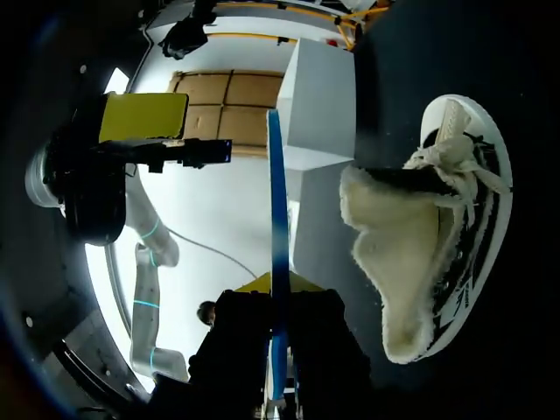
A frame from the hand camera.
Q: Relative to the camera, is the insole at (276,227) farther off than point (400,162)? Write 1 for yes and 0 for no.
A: 0
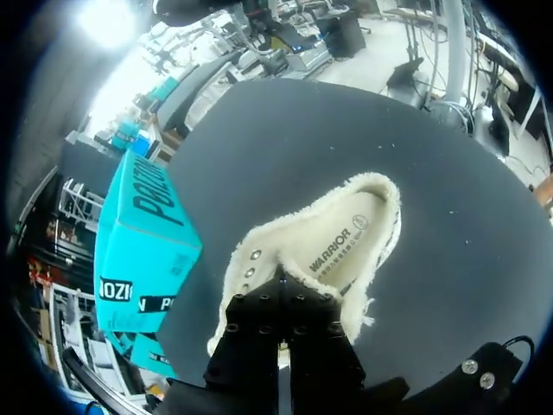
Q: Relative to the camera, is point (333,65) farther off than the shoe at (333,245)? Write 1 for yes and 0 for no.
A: 1
